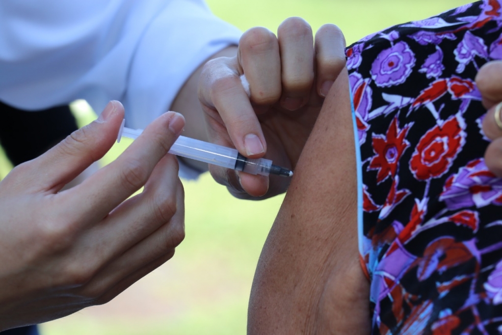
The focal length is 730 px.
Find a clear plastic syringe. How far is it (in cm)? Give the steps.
Pixel: (213, 154)
Endpoints: (120, 130), (291, 174)
Apparent span = √((291 − 120)² + (174 − 130)²) = 177 px
Physical span ≈ 12.5 cm
Depth = focal length × physical span / apparent span = 730 × 12.5 / 177 = 51.6 cm
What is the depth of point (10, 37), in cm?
60.3
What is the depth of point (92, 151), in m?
0.46
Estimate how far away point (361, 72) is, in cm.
43.4
